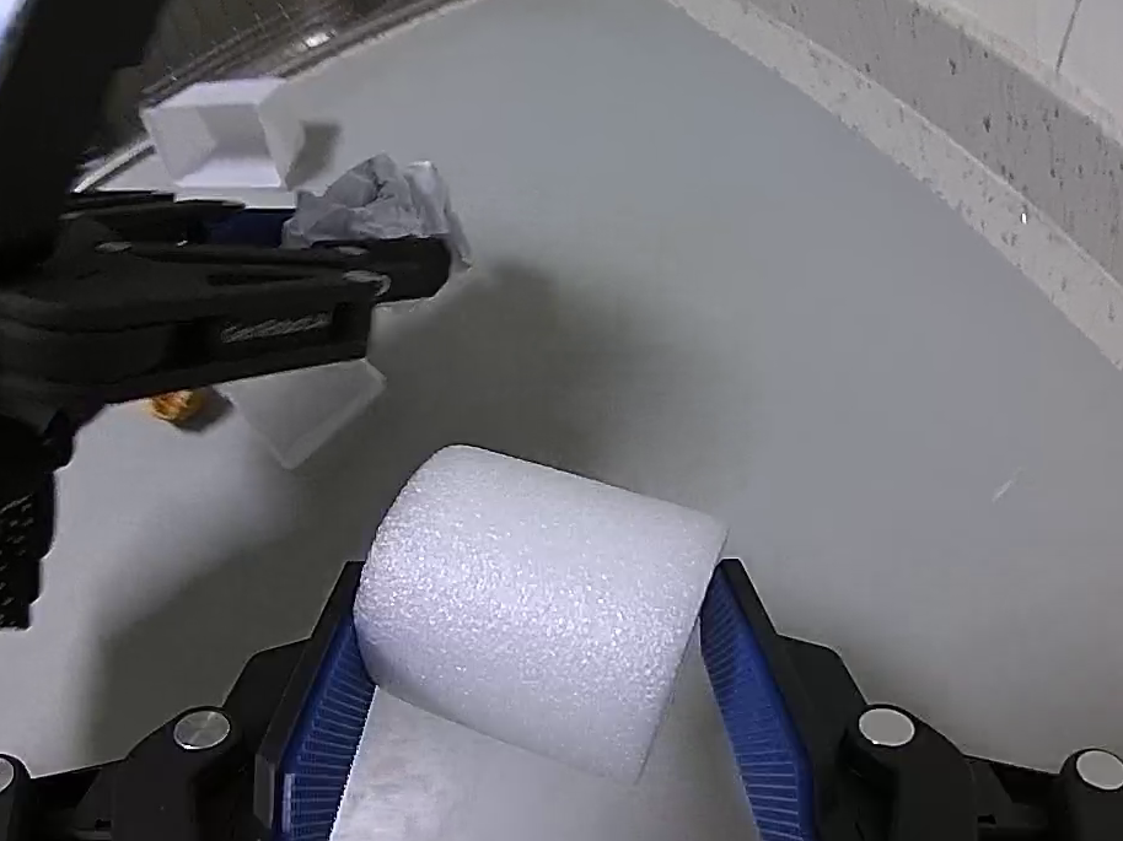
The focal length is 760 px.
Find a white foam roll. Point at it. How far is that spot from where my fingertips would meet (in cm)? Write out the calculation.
Where the fingertips would meet: at (551, 609), depth ~ 12.9 cm
White foam roll: at (526, 604), depth ~ 9.9 cm
Forward = object depth - fingertip depth = 9.9 - 12.9 = -3.0 cm
Right of the fingertips ~ -0.4 cm
Down from the fingertips ~ -0.9 cm
Straight-line distance = sqrt(forward**2 + right**2 + down**2) = sqrt((-3.0)**2 + (-0.4)**2 + (-0.9)**2) = 3.2 cm
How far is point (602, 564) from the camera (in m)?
0.100
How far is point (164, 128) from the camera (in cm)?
33.4
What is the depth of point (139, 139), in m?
0.396
